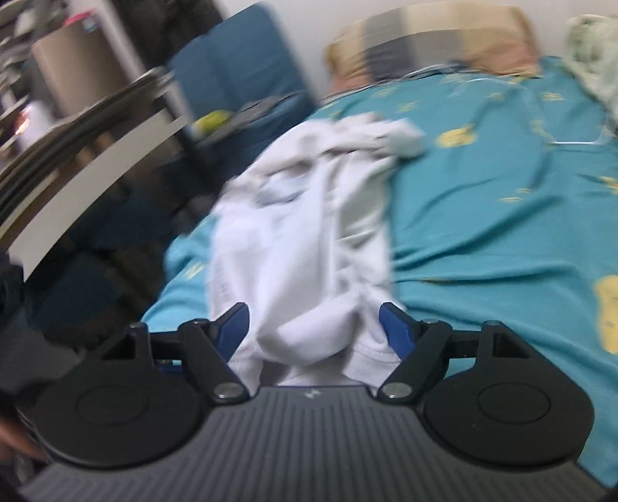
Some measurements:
Q: In three-dimensional space, how far apart are the spot at pixel [498, 203] and the spot at pixel [382, 405] in m? Round it. Leave out the unit.
A: 0.28
Q: Which is nearer in depth, the spot at pixel [158, 267] or the spot at pixel [254, 33]?
A: spot at pixel [254, 33]
Q: Is the spot at pixel [498, 203] further back in the scene than the spot at pixel [170, 160]?
A: No.
Q: What is the distance between the camera and the spot at pixel [399, 278] in m? Round it. Leave out the unit.
A: 0.24
Q: Guess how far the spot at pixel [281, 18] is from the lens. Give it in m. Round it. Leave out the unit.
A: 1.03
Q: Determine whether the spot at pixel [382, 405] is positioned at a distance of less than 0.022 m from the camera.
A: No.
Q: If I drew a straight line from the spot at pixel [170, 160] to the spot at pixel [254, 33], how long would it be in m? Round it. Leave out the unit.
A: 0.73
Q: How much is the distance from the spot at pixel [399, 278] to the spot at pixel [281, 18] in m? Round it. Leave out the unit.
A: 1.34
